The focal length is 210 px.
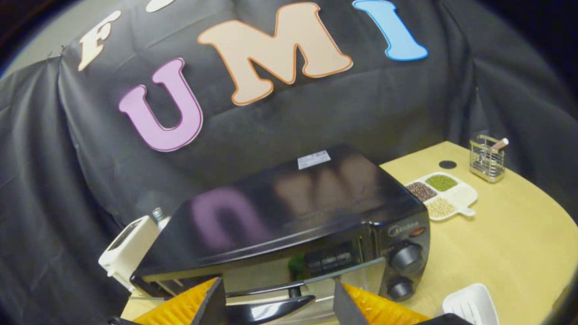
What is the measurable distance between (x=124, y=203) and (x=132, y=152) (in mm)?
269

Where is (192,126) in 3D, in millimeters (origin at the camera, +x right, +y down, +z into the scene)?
(-291, -136, 603)

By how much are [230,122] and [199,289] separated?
56.2 cm

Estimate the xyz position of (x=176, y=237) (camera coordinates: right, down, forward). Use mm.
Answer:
(-151, 108, 241)

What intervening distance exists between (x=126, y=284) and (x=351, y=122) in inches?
32.07

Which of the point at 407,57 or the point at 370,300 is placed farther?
the point at 407,57

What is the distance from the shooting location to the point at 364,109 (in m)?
0.604

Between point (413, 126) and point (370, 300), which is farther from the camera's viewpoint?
point (413, 126)

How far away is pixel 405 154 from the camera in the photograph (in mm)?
658

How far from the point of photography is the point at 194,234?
230 millimetres

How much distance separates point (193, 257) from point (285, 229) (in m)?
0.103

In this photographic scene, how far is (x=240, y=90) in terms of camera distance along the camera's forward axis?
22.40 inches

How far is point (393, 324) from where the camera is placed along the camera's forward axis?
6.3cm

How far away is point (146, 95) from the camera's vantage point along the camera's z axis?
0.551 metres

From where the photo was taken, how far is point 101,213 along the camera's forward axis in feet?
2.000

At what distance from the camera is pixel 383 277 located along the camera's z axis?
0.578ft

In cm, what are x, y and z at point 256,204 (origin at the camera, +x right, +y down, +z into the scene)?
(-3.9, 5.8, 25.3)

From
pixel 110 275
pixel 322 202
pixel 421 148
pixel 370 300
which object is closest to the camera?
pixel 370 300

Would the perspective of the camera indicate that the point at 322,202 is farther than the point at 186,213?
No

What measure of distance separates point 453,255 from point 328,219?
281 millimetres

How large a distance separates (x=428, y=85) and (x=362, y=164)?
22.53 inches

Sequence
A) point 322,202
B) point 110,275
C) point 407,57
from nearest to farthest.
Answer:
point 322,202
point 110,275
point 407,57

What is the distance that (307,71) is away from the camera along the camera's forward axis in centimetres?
55.9
